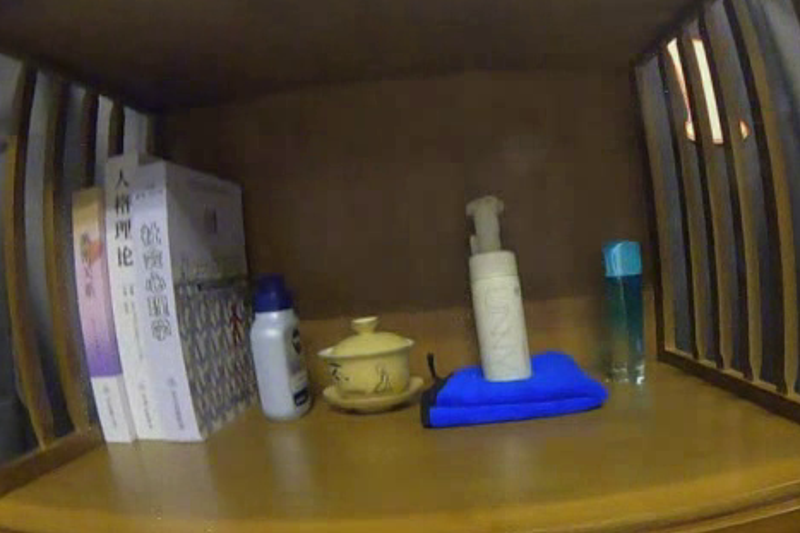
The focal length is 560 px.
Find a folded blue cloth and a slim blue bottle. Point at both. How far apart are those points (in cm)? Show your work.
Folded blue cloth: at (513, 395), depth: about 42.8 cm
Slim blue bottle: at (626, 311), depth: about 49.7 cm
Gap across the image: about 13.3 cm
Depth gap = 49.7 - 42.8 = 6.9 cm
Total distance = sqrt(gap across the image^2 + depth gap^2) = sqrt(13.3^2 + 6.9^2) = 15.0 cm
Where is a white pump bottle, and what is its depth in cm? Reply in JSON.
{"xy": [497, 293], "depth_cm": 49.2}
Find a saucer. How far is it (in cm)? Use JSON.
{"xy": [369, 403], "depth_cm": 46.5}
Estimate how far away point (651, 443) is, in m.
0.339
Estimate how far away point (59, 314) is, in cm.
35.3
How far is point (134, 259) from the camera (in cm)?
38.0
